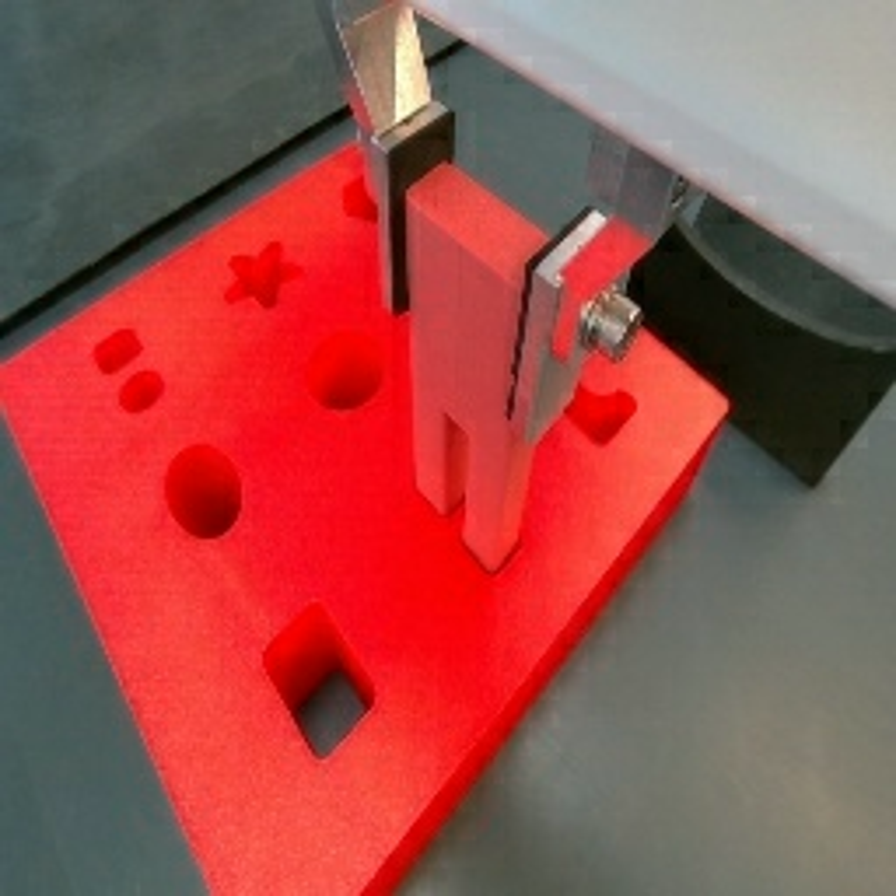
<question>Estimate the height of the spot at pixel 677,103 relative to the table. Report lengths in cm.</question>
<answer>Its height is 18.8 cm.</answer>
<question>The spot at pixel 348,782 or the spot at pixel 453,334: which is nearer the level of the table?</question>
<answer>The spot at pixel 348,782 is lower.</answer>
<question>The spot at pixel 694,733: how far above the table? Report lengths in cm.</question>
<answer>It's 0.0 cm up.</answer>
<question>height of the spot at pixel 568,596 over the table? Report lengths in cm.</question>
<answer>It's 4.9 cm up.</answer>
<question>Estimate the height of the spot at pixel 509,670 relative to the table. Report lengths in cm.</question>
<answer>Its height is 4.9 cm.</answer>
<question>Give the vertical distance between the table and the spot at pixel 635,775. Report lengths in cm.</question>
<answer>Its height is 0.0 cm.</answer>
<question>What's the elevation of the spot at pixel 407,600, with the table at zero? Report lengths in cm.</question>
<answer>Its height is 4.9 cm.</answer>
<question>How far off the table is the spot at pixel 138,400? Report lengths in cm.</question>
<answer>Its height is 4.2 cm.</answer>
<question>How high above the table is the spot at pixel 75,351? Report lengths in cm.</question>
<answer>It's 5.0 cm up.</answer>
